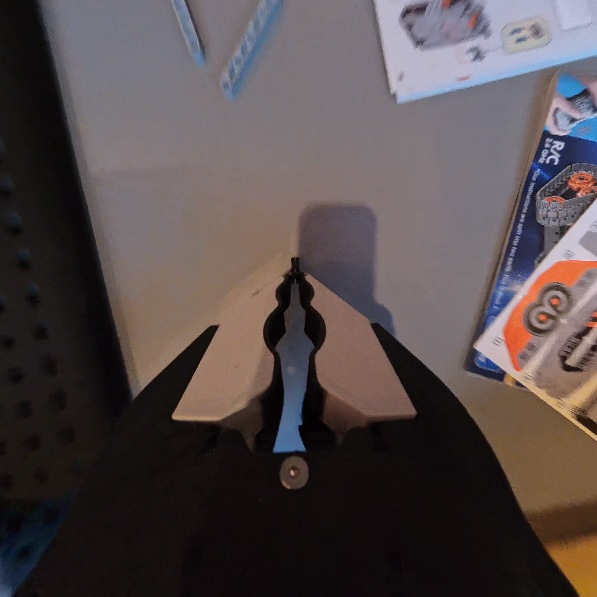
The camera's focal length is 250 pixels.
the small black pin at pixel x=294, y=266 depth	6.0 in
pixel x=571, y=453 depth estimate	6.1 in
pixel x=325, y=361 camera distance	3.1 in
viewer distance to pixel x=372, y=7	6.1 in
